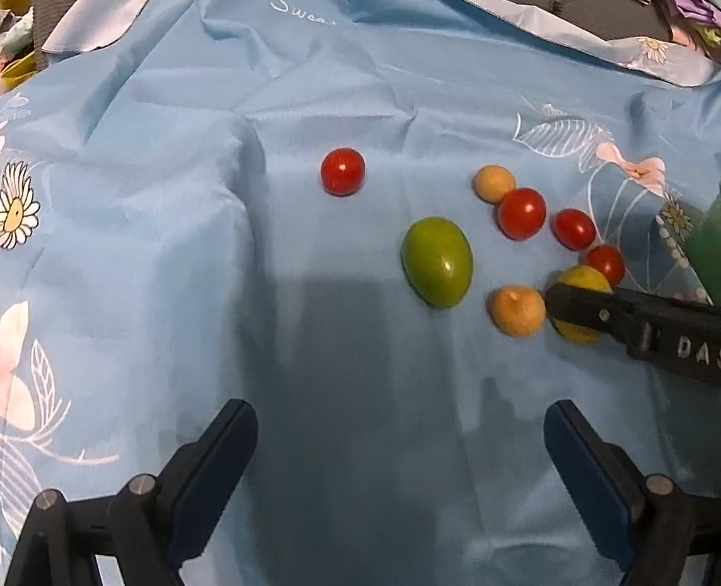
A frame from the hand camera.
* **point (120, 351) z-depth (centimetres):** 15.2
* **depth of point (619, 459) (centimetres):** 7.0
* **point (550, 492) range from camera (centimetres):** 14.3
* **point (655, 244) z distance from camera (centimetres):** 21.5
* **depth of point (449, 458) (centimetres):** 15.0
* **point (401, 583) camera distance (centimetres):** 11.7
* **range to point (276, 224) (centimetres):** 20.5
